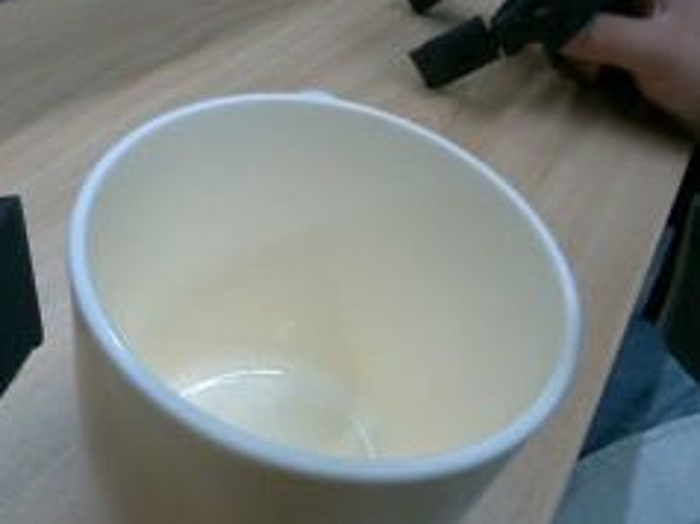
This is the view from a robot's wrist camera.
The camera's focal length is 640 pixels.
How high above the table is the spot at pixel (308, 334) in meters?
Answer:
It's 0.030 m up.
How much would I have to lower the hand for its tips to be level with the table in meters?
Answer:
I'd estimate 0.087 m.
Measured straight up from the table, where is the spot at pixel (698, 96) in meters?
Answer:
Its height is 0.033 m.
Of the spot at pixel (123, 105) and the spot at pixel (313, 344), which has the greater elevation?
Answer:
The spot at pixel (313, 344) is higher.
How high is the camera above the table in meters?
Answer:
The camera is at 0.161 m.
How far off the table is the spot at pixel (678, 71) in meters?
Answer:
It's 0.042 m up.
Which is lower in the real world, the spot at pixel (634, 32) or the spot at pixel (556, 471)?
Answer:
It's the spot at pixel (556, 471).
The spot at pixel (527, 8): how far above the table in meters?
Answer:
It's 0.056 m up.
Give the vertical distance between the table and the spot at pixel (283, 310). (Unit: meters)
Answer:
It's 0.036 m up.
